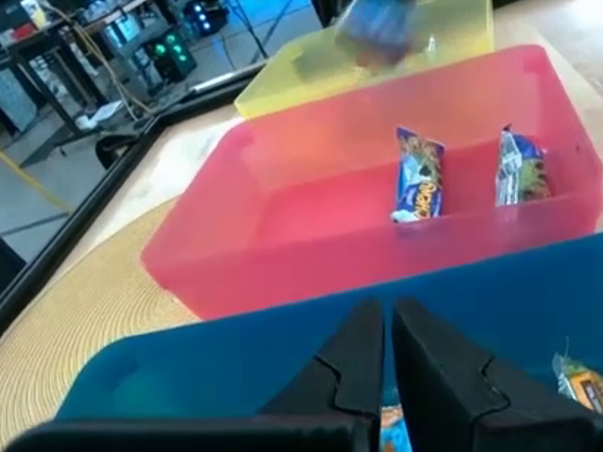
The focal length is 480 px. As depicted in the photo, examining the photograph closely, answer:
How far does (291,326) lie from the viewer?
0.711 ft

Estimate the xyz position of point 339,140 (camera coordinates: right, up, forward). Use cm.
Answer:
(3.4, 7.4, 41.2)

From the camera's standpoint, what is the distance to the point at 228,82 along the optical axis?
2.589ft

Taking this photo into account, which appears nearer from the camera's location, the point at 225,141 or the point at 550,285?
the point at 550,285

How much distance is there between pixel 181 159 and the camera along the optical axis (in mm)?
665

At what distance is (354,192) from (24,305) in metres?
0.365

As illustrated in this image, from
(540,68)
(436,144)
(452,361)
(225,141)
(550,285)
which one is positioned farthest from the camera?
(225,141)

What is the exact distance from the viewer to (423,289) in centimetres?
19.7

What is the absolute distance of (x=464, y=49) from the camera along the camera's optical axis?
0.425m

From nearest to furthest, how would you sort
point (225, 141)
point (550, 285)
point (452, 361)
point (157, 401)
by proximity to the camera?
point (452, 361) → point (550, 285) → point (157, 401) → point (225, 141)

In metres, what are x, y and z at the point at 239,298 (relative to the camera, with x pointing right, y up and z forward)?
(-0.037, -0.044, 0.294)

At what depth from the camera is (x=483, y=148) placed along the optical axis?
372 mm

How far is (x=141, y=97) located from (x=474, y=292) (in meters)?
4.833

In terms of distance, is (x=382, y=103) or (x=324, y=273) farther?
(x=382, y=103)

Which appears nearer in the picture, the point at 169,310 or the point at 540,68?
the point at 540,68

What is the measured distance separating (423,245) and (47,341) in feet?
1.173

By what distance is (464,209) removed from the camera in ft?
1.067

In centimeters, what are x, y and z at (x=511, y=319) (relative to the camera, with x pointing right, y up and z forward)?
(9.0, -4.0, 19.7)

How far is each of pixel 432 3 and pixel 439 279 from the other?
1.562 ft

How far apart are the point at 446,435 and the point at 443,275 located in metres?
0.128

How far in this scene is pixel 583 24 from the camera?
480 millimetres

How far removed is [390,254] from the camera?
0.781 feet

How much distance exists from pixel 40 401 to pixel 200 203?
190mm
